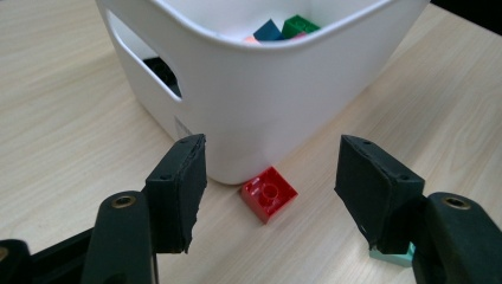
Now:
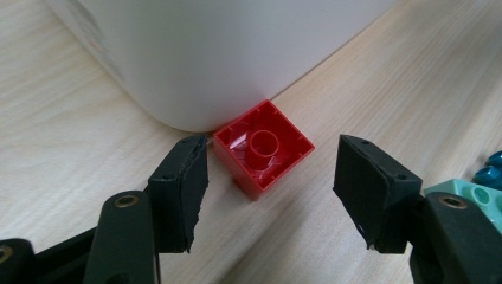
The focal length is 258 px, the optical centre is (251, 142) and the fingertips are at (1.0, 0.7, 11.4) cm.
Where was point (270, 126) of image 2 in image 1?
[273, 181]
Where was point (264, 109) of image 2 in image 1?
[270, 172]
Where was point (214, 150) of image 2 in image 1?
[241, 195]
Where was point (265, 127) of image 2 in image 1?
[271, 182]
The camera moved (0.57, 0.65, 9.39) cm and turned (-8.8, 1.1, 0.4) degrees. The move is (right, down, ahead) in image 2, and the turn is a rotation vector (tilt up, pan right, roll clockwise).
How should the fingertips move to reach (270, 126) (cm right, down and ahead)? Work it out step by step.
Match in image 1: (273, 181)
Lens distortion: small
With the camera's turn undone = (273, 181) rotated by (8.8, -1.1, -0.4) degrees = (268, 141)
Disparity in y = 141 - 126 = 15 px
Pixels from centre = 141 - 142 = -1 px
Depth = (focal length × move down - pixels from centre × move ahead) / disparity = (258 × 0.65 - (-1) × 9.39) / 15 = (167.7 - (-9.39)) / 15 = 177.09 / 15 = 11.8 cm
Right of the camera = (x - centre x) × depth / focal length = (270 - 251) × 11.8 / 258 = 0.9 cm
Down from the camera = (y - centre y) × depth / focal length = (126 - 142) × 11.8 / 258 = -0.7 cm
From the fingertips = (right, down, depth) - fingertips = (0.9, -0.7, 11.8) - (1.0, 0.7, 11.4) = (-0.1, -1.4, 0.4) cm
Would closing now pinch that exact spot? maybe
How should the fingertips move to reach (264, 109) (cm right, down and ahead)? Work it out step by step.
Match in image 1: (270, 172)
Lens distortion: small
With the camera's turn undone = (270, 172) rotated by (8.8, -1.1, -0.4) degrees = (265, 132)
Disparity in y = 132 - 109 = 23 px
Pixels from centre = 132 - 142 = -10 px
Depth = (focal length × move down - pixels from centre × move ahead) / disparity = (258 × 0.65 - (-10) × 9.39) / 23 = (167.7 - (-93.9)) / 23 = 261.6 / 23 = 11.4 cm
Right of the camera = (x - centre x) × depth / focal length = (264 - 251) × 11.4 / 258 = 0.6 cm
Down from the camera = (y - centre y) × depth / focal length = (109 - 142) × 11.4 / 258 = -1.5 cm
From the fingertips = (right, down, depth) - fingertips = (0.6, -1.5, 11.4) - (1.0, 0.7, 11.4) = (-0.4, -2.2, 0.0) cm
Would closing now pinch that exact spot? no
